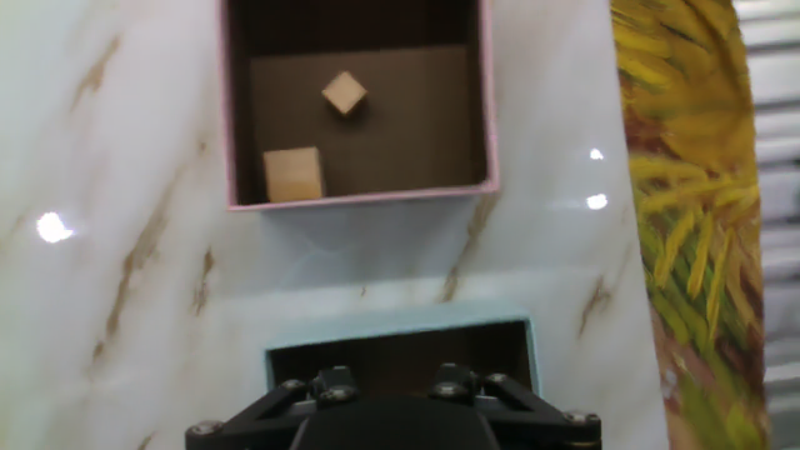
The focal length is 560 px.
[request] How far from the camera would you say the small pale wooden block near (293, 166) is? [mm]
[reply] 334 millimeters
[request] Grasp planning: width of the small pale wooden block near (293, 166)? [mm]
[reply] 32 millimeters
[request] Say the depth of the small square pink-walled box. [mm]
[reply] 365 millimeters
